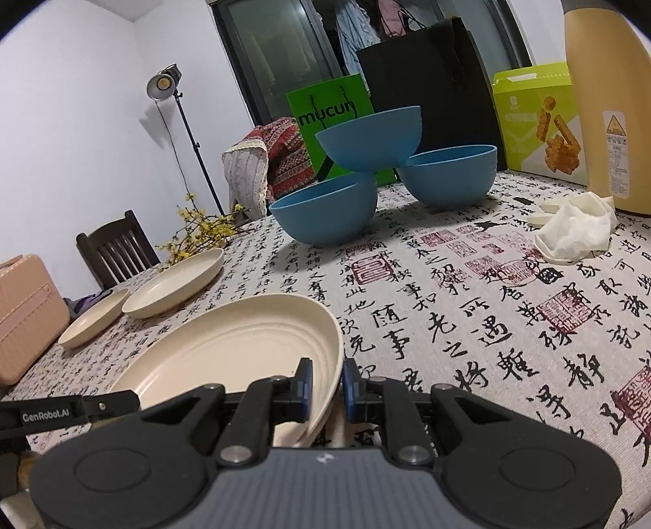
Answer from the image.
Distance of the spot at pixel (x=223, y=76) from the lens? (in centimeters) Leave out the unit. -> 161.0
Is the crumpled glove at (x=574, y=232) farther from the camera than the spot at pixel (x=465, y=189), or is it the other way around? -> spot at pixel (x=465, y=189)
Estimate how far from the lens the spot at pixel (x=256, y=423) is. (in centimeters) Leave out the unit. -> 6.9
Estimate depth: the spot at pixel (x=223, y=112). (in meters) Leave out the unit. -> 1.706
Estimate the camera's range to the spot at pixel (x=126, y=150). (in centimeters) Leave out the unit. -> 126.9
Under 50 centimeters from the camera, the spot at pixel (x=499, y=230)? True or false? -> True
